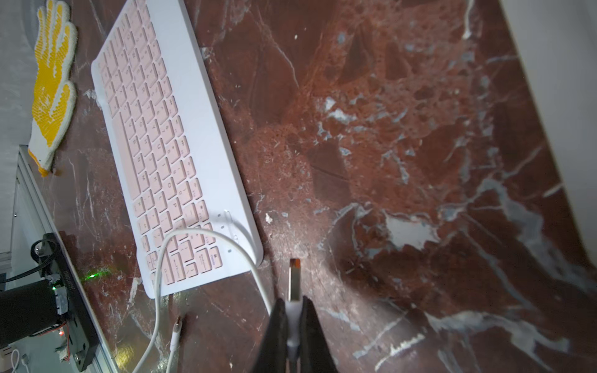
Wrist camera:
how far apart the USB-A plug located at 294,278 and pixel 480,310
Best guess: 3.0 inches.
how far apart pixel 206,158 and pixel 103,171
Best guess: 7.2 inches.
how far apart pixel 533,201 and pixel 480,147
Best guess: 1.0 inches.
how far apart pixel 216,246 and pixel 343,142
Best guess: 4.4 inches.
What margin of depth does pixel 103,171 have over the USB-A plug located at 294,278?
Depth difference is 6.2 inches.
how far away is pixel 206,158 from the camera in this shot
The camera is 6.0 inches from pixel 206,158.
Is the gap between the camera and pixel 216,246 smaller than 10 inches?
yep
